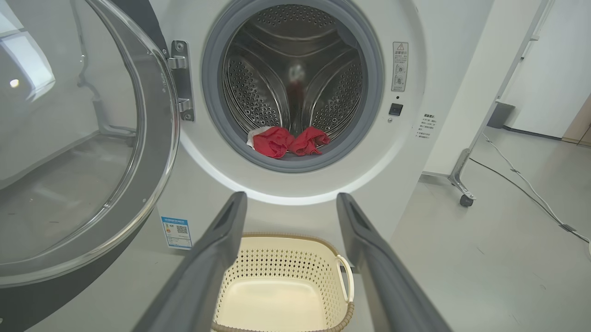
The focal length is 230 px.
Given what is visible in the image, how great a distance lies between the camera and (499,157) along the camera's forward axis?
179.2 cm

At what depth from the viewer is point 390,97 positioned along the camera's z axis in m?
0.408

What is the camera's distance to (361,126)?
17.18 inches

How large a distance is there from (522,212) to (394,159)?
114.6 cm

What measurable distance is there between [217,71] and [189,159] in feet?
0.603

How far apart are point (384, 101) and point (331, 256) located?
0.354 m

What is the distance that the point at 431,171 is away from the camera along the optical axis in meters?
1.172

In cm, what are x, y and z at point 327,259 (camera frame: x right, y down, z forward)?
(7.6, 19.4, 54.4)

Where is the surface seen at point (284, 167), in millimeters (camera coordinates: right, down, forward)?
(-24, -26, 492)

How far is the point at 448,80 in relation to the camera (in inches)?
14.90

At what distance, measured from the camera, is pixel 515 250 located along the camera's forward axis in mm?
834

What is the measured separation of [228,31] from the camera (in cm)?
37.1

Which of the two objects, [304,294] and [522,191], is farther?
[522,191]

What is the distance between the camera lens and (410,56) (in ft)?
1.225

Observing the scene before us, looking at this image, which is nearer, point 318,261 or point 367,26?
point 367,26

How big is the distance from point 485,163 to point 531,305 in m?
1.299

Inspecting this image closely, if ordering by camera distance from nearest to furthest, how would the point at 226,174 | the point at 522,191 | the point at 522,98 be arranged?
1. the point at 226,174
2. the point at 522,191
3. the point at 522,98
